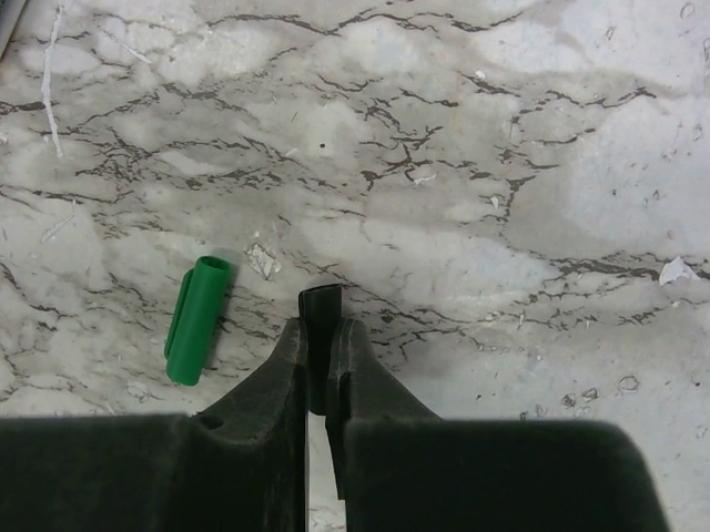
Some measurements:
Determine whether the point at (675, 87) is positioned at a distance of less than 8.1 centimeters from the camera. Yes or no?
No
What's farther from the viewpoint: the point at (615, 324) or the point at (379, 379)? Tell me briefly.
The point at (615, 324).
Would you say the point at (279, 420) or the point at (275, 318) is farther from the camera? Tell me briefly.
The point at (275, 318), it's more distant.
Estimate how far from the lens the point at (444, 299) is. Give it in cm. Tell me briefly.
It's 14.9 centimeters away.
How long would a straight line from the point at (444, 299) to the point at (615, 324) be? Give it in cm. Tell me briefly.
They're about 5.2 centimeters apart.
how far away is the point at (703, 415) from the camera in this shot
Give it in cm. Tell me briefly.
Looks like 15.0 centimeters.
